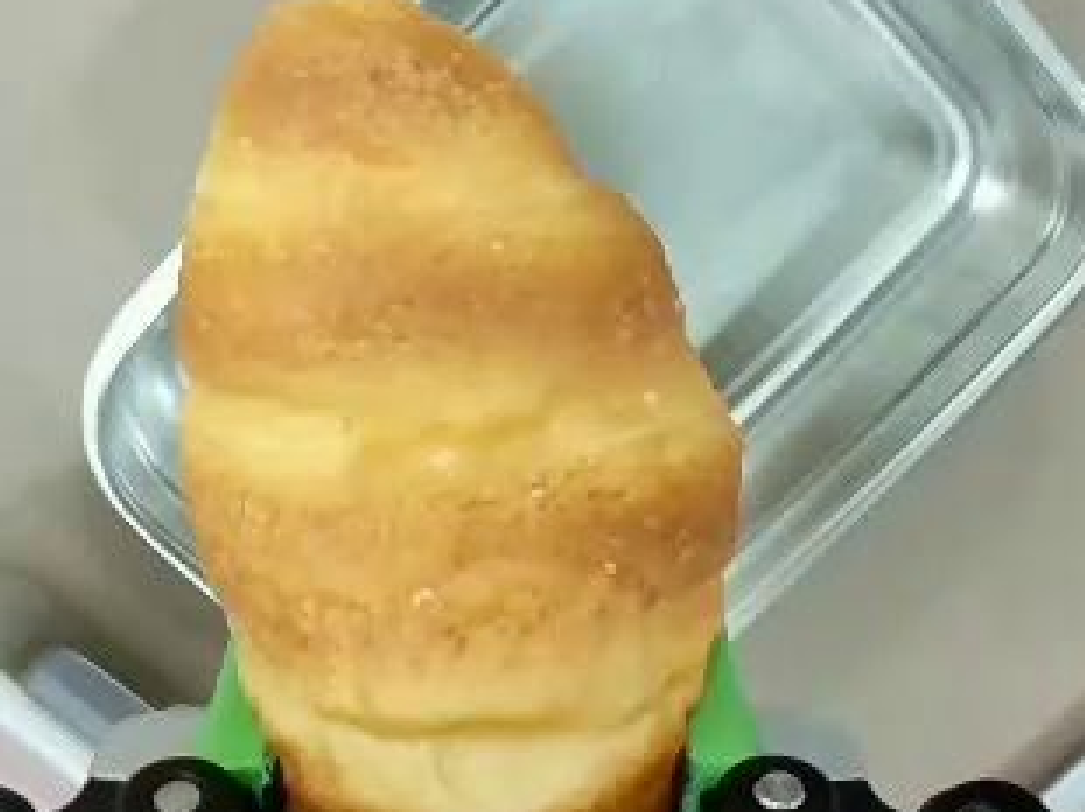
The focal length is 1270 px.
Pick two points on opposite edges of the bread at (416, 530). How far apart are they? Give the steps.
True span: about 5.0 cm
Endpoints: (218, 587), (737, 440)
Apparent span = sqrt((737 - 218)^2 + (587 - 440)^2) = 539 px
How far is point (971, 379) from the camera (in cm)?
22.9
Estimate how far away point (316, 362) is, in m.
0.10
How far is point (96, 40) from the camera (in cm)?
26.7
